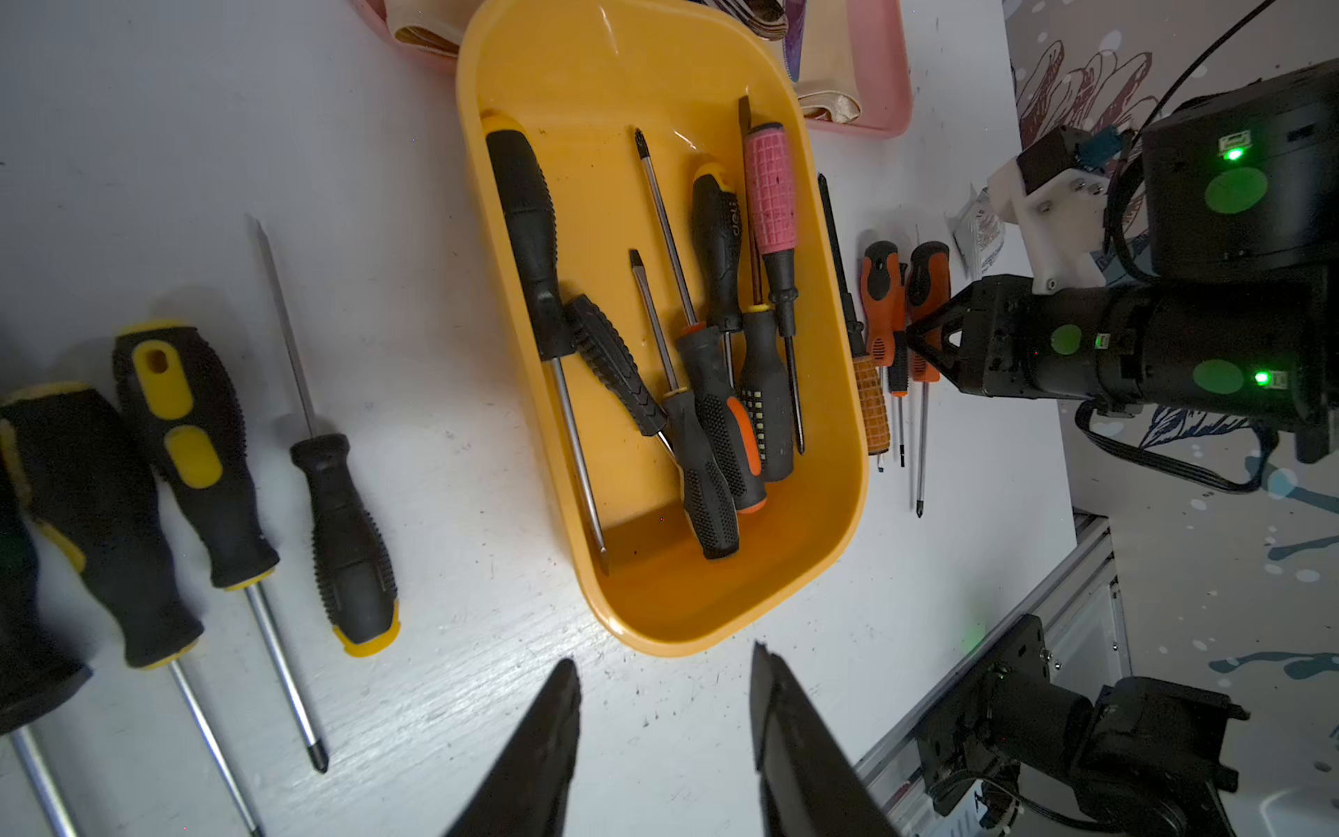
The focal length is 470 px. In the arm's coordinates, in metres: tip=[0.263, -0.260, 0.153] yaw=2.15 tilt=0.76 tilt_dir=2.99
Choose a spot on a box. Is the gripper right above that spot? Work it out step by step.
Box: at (580, 109)
Where the gripper would land: (502, 551)
Error right in the picture ~ 0.029 m
Error up in the picture ~ 0.198 m
Picture right, in the arm's axes = (cos(yaw), sin(yaw)) = (cos(2.15), sin(2.15)) = (-0.547, 0.837)
Picture up, in the arm's axes = (-sin(yaw), cos(yaw)) = (-0.837, -0.547)
Move = error right * picture right + error up * picture up = 0.029 * (-0.547, 0.837) + 0.198 * (-0.837, -0.547) = (-0.182, -0.084) m
New position = tip + move = (0.263, -0.260) + (-0.182, -0.084) = (0.081, -0.344) m
Length of the move = sqrt((-0.182)**2 + (-0.084)**2) = 0.200 m
Lined up (within 0.02 m)? 0.200 >= 0.02, so no
